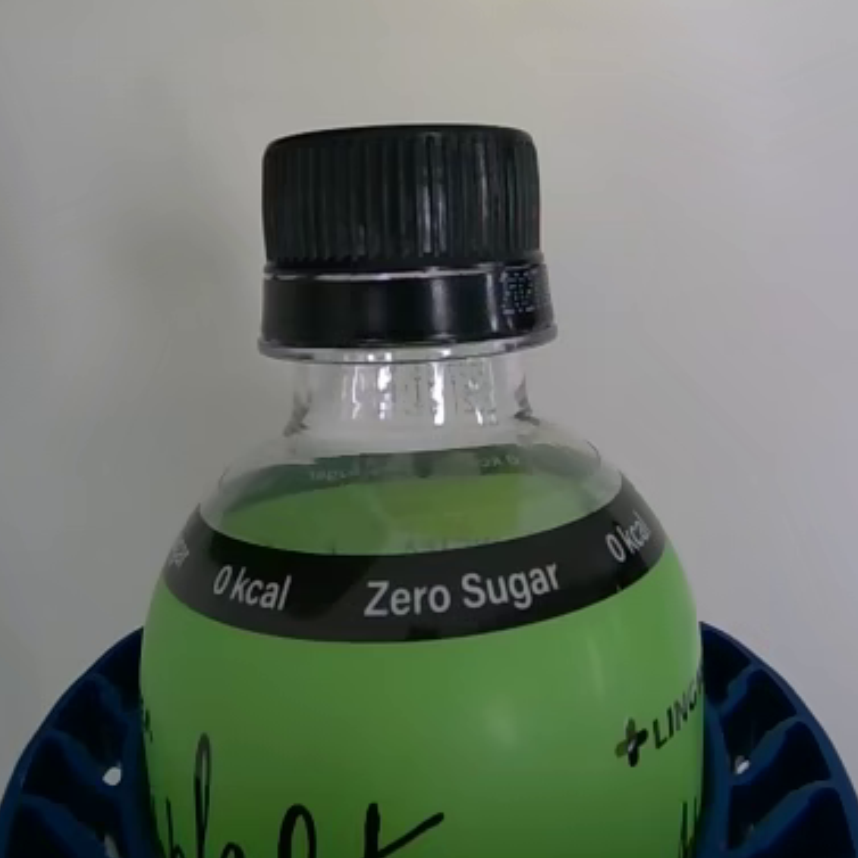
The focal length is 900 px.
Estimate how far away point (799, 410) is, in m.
0.225
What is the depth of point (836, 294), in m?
0.238
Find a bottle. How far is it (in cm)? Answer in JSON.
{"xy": [424, 711], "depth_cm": 7.7}
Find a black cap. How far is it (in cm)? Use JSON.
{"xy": [349, 235], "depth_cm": 9.2}
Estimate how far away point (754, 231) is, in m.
0.238
